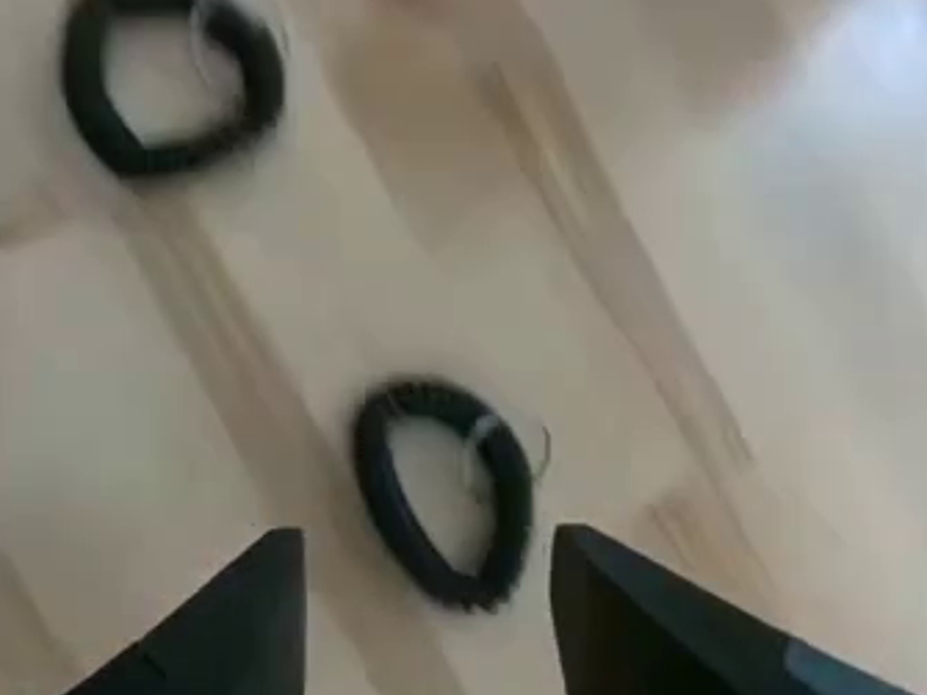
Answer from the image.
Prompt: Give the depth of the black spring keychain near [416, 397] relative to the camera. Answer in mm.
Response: Somewhere near 217 mm.

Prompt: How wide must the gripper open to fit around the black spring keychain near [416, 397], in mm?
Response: About 42 mm.

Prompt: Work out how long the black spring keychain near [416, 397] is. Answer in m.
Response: I make the black spring keychain near [416, 397] about 0.059 m.

